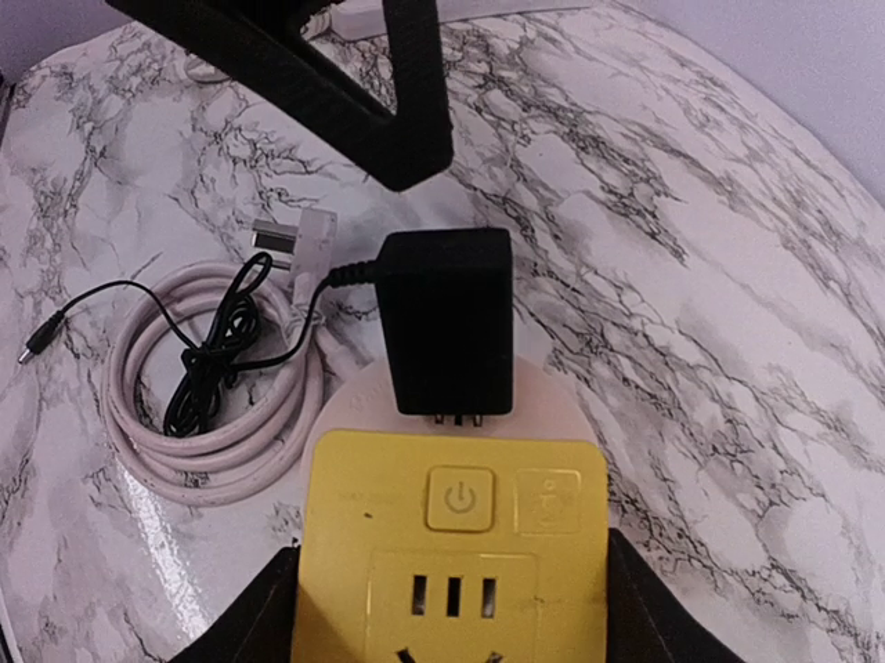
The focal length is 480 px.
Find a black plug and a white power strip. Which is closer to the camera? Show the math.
Black plug: pixel (444, 282), depth ≈ 11.4 cm
White power strip: pixel (357, 20), depth ≈ 33.0 cm
Compare the depths: 11.4 < 33.0
Answer: black plug
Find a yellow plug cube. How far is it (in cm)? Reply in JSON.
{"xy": [457, 549], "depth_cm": 8.1}
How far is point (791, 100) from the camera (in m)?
0.37
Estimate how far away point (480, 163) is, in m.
0.27
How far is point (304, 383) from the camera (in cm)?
19.2
